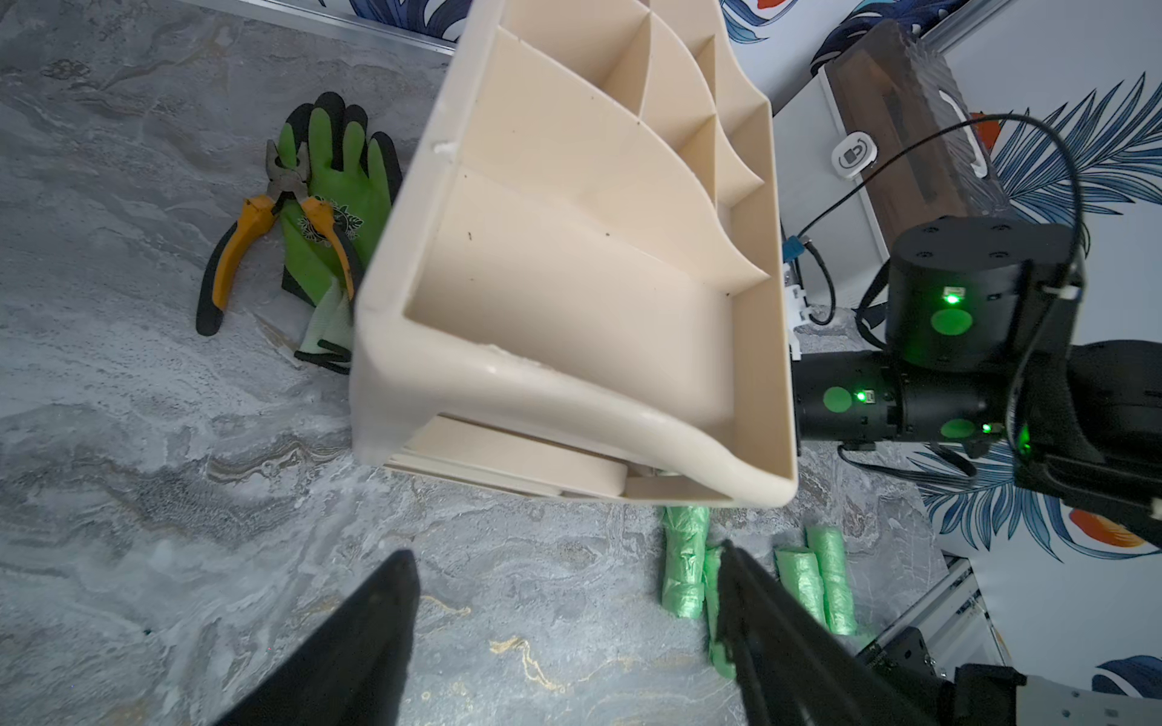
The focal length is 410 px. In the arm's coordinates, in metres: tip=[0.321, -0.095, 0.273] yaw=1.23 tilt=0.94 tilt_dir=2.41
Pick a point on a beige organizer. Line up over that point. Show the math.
Beige organizer: at (566, 283)
Going straight down, the gripper lands at: (416, 531)
Gap right in the image ≈ 0.013 m
Gap up in the image ≈ 0.091 m
Image right, in the arm's axes = (cos(yaw), sin(yaw)) = (cos(1.23), sin(1.23)) = (0.334, 0.942)
Image up, in the arm's axes = (-sin(yaw), cos(yaw)) = (-0.942, 0.334)
Move = gap right · image right + gap up · image up = 0.013 · (0.334, 0.942) + 0.091 · (-0.942, 0.334) = (-0.081, 0.043) m
New position = tip + move = (0.321, -0.095) + (-0.081, 0.043) = (0.240, -0.052) m
Length of the move = √((-0.081)² + 0.043²) = 0.092 m
Lined up before the move (within 0.02 m)? 0.092 ≥ 0.02, so no
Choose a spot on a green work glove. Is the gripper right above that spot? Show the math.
Green work glove: at (333, 188)
Going straight down, the gripper lands at: (416, 531)
Gap right in the image ≈ -0.102 m
Gap up in the image ≈ 0.255 m
Image right, in the arm's axes = (cos(yaw), sin(yaw)) = (cos(1.23), sin(1.23)) = (0.334, 0.942)
Image up, in the arm's axes = (-sin(yaw), cos(yaw)) = (-0.942, 0.334)
Move = gap right · image right + gap up · image up = -0.102 · (0.334, 0.942) + 0.255 · (-0.942, 0.334) = (-0.274, -0.011) m
New position = tip + move = (0.321, -0.095) + (-0.274, -0.011) = (0.047, -0.106) m
Length of the move = √((-0.274)² + (-0.011)²) = 0.274 m
Lined up (within 0.02 m)? 0.274 ≥ 0.02, so no
